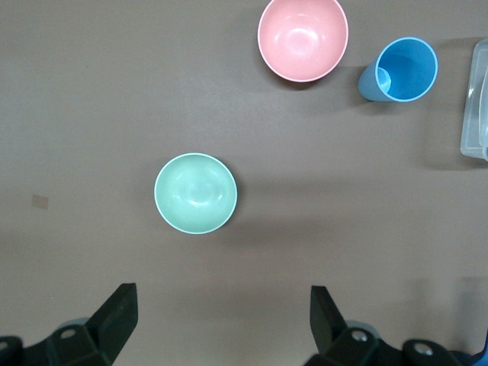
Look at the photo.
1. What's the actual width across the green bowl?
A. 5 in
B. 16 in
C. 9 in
A.
